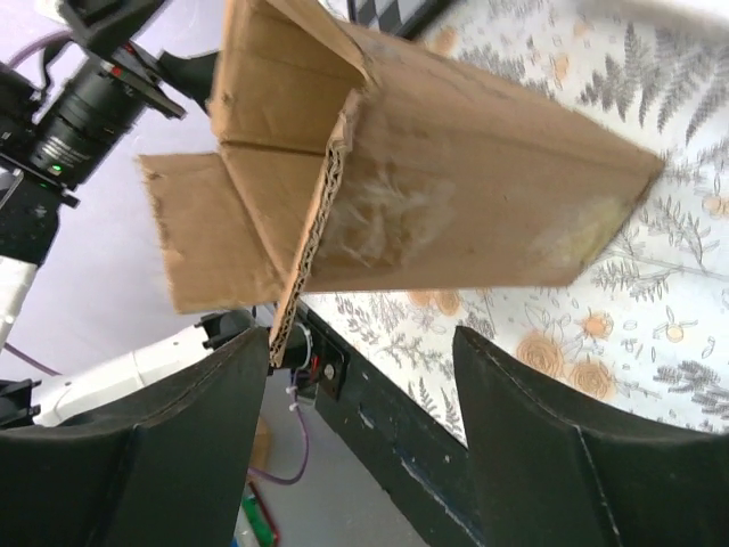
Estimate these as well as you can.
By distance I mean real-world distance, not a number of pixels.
- distance from pixel [124, 245] to pixel [285, 529]: 54.2 cm.
- which farther pixel [635, 437] or pixel [37, 339]: Pixel [37, 339].
- pixel [309, 299] distance from lens: 65.8 cm.
- lens-to-pixel [285, 529] distance: 72.1 cm.
- pixel [19, 39] z-depth: 60.4 cm.
- pixel [124, 245] camera distance: 75.6 cm.
